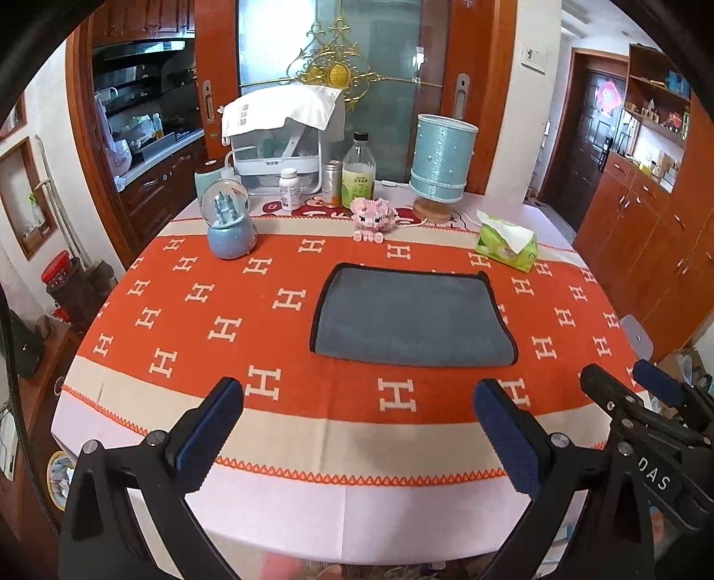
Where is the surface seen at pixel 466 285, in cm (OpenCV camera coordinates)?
(19.7, -2.9, 45.9)

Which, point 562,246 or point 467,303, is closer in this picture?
point 467,303

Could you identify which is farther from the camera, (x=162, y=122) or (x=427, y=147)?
(x=162, y=122)

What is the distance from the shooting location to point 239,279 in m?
0.465

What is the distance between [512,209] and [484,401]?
84.3 centimetres

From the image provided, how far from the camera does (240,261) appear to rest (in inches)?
19.68

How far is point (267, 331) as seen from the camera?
1.282 ft

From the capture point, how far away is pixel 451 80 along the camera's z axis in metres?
0.550

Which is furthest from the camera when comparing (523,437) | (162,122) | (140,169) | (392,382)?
(162,122)

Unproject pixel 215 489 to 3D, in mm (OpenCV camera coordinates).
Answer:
(-161, 217, 232)

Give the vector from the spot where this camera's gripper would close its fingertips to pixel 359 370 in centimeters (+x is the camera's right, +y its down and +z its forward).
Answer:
(0.6, 5.5, 22.4)

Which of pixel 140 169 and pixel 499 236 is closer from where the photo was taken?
pixel 499 236

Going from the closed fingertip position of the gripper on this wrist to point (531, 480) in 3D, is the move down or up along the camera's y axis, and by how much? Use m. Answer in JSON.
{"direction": "down", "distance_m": 0.021}

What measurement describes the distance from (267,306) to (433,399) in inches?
11.22

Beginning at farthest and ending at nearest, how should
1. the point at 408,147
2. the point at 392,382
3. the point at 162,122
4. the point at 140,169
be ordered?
the point at 162,122
the point at 140,169
the point at 408,147
the point at 392,382

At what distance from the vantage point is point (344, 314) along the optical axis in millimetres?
400

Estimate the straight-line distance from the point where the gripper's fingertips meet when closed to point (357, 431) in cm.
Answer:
20.5

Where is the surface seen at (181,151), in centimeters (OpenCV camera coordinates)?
(-119.5, -103.7, 140.1)

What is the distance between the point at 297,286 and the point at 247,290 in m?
0.089

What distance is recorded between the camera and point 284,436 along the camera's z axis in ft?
0.947

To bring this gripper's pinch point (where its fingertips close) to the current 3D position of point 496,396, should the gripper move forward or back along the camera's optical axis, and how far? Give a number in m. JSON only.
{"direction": "back", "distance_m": 0.037}

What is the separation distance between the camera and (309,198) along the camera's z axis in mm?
685

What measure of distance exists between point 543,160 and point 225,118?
3295 millimetres

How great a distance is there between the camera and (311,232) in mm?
571

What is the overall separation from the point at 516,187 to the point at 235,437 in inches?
39.31

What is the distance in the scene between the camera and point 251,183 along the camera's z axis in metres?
0.687

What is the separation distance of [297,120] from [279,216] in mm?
236
